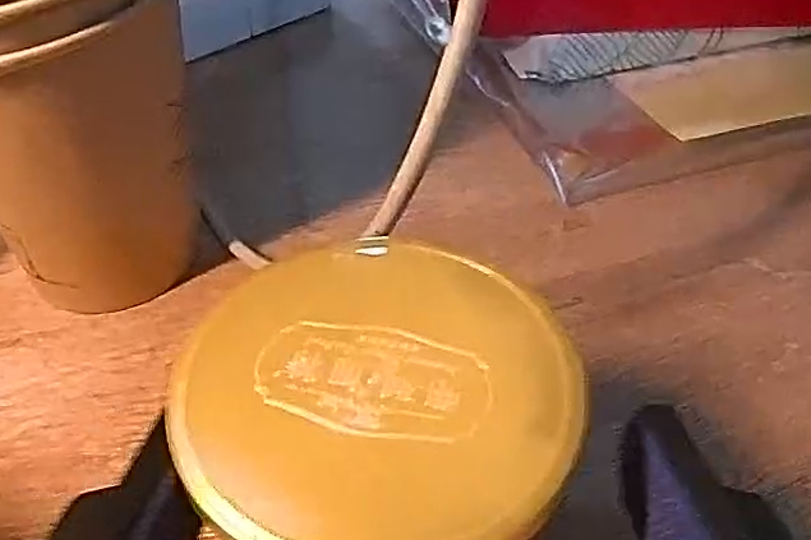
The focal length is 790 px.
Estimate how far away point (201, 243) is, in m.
0.212
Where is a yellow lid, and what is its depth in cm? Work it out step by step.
Location: (374, 419)
Opposite edges: (176, 460), (583, 374)
Apparent size = √((583 − 176)² + (460 − 374)²) = 416 px
True size ≈ 5.5 cm
Distance = focal length × true size / apparent size = 790 × 5.5 / 416 = 10.4 cm
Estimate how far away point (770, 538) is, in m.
0.081
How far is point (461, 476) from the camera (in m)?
0.092
